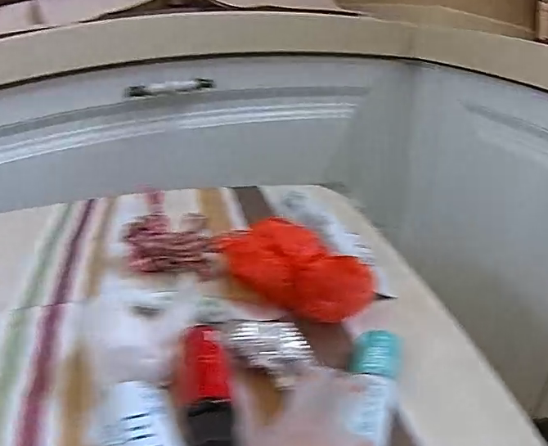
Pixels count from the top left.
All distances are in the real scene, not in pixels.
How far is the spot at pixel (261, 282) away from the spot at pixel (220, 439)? Approximately 104 mm
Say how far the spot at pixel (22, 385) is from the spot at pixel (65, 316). Approximately 63 mm
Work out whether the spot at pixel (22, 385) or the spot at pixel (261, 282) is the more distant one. The spot at pixel (261, 282)
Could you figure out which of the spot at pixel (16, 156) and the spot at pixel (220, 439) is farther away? The spot at pixel (16, 156)
